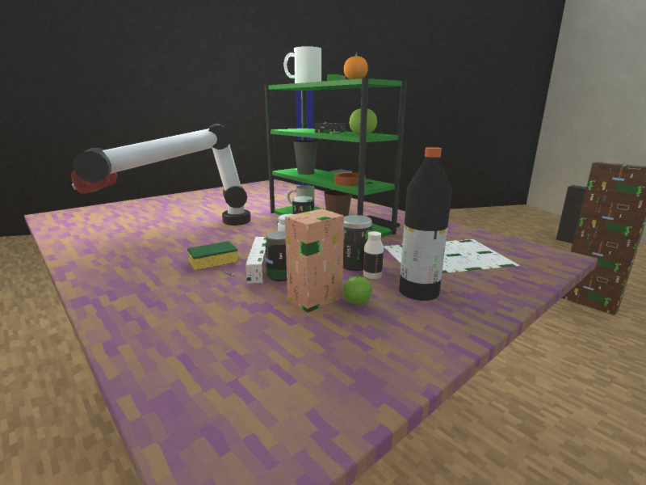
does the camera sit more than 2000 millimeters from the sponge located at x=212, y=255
no
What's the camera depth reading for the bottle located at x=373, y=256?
about 872 millimeters
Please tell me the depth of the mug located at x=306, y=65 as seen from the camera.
about 1213 millimeters
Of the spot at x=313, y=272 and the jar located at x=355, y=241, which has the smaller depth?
the spot at x=313, y=272
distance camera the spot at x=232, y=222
about 1283 millimeters
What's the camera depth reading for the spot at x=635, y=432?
about 1458 millimeters
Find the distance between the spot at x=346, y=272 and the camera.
about 929 millimeters
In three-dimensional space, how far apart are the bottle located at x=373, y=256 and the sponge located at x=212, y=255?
about 403 millimeters
